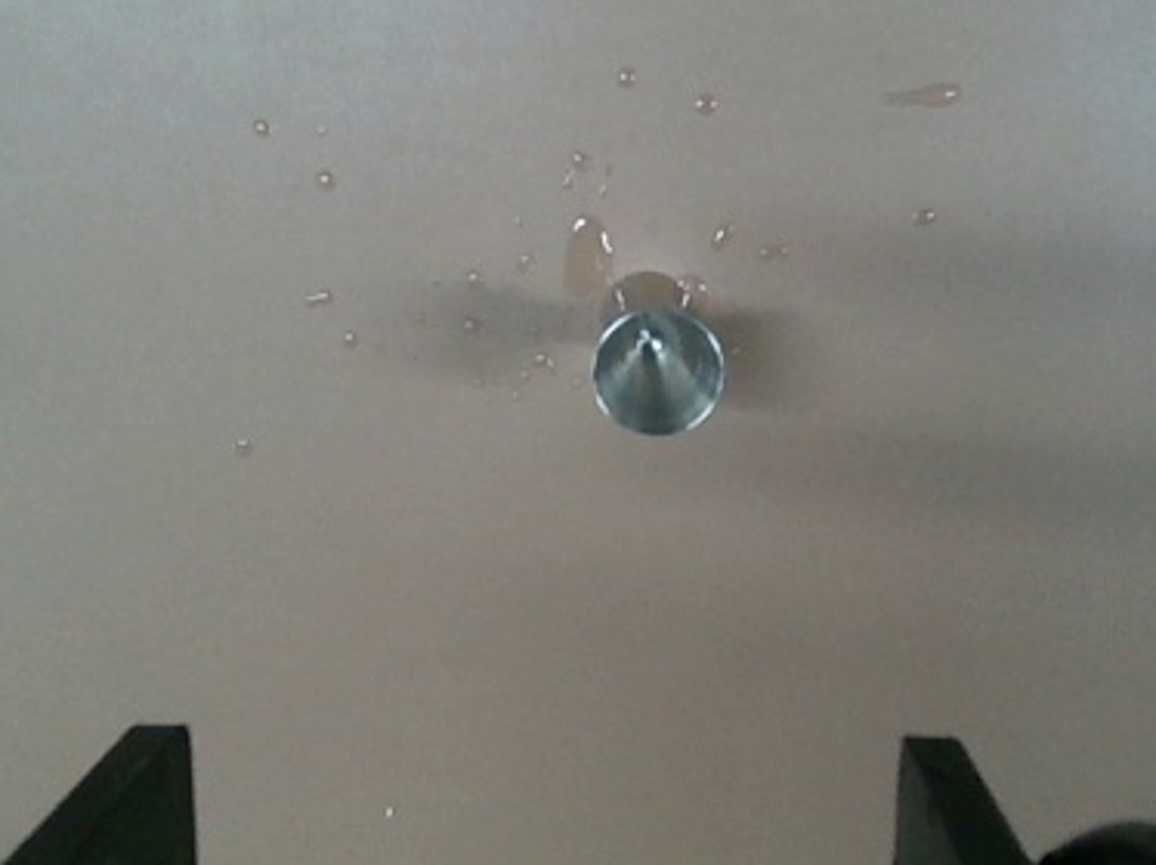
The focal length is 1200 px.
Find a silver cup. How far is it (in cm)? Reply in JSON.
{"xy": [656, 369], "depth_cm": 43.8}
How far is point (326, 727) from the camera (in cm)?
59.0
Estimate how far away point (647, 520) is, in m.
0.570
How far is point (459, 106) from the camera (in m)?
0.530
